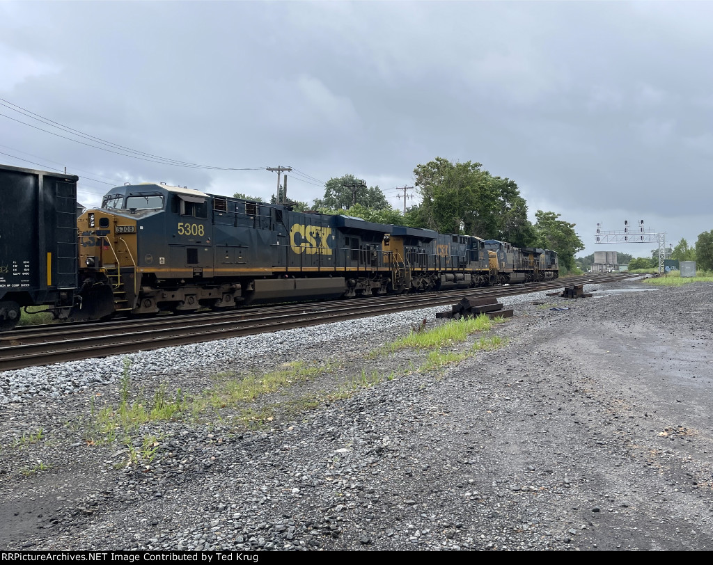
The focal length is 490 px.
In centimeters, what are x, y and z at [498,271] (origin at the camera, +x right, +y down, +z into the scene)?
(1128, -86, 3925)

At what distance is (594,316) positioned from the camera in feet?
51.3

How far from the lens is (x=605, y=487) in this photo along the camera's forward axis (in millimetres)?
3482

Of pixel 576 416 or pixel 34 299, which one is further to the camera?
pixel 34 299

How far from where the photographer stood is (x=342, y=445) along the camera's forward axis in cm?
441

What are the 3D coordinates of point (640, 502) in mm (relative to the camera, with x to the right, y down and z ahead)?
(1879, 1455, 3264)

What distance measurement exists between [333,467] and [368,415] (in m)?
1.32

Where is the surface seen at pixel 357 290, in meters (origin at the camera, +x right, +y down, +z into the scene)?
(0.05, 0.39, 24.17)

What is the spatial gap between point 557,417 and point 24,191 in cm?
1025

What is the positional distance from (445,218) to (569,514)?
4927 centimetres

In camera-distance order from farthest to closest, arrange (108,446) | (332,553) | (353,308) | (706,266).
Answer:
(706,266) > (353,308) > (108,446) > (332,553)

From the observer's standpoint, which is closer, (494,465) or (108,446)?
(494,465)

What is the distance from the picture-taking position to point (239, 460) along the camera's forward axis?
14.2 ft

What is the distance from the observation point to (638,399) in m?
5.82

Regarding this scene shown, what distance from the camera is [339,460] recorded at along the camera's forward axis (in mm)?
4062

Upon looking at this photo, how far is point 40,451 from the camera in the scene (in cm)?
464

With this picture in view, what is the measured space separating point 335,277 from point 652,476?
59.0 feet

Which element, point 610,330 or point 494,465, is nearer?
point 494,465

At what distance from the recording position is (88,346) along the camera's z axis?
9.15 metres

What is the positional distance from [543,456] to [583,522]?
1065 millimetres

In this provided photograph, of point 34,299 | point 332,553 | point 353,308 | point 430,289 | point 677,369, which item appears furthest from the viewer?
point 430,289

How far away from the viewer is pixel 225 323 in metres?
12.0

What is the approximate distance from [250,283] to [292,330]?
5390 mm
